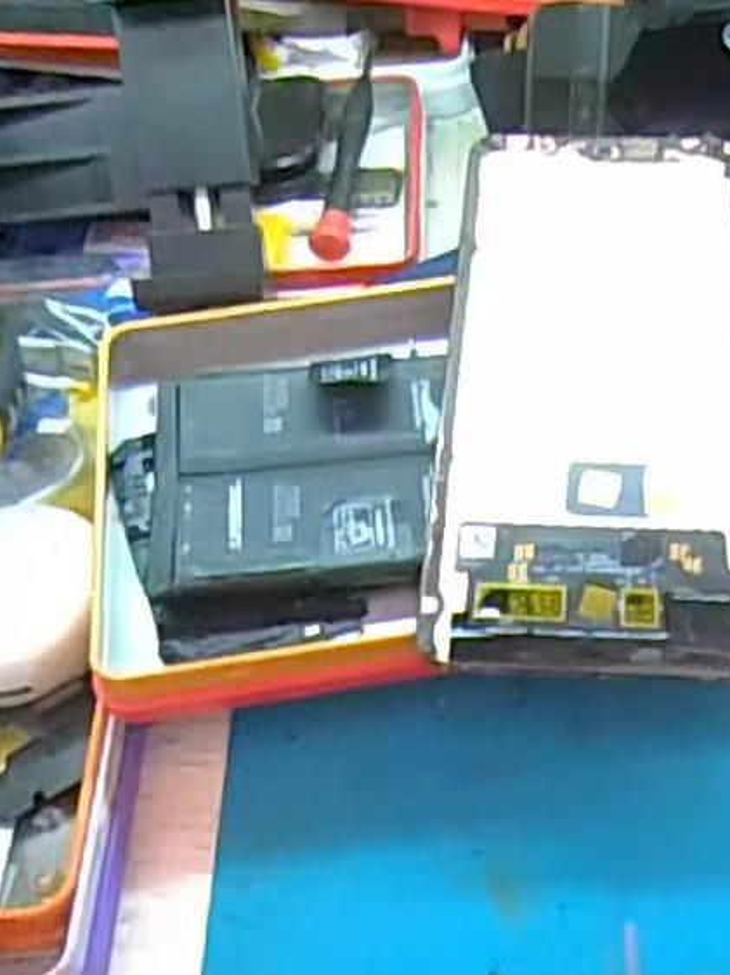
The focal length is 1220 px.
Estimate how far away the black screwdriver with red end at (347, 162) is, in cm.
36.9
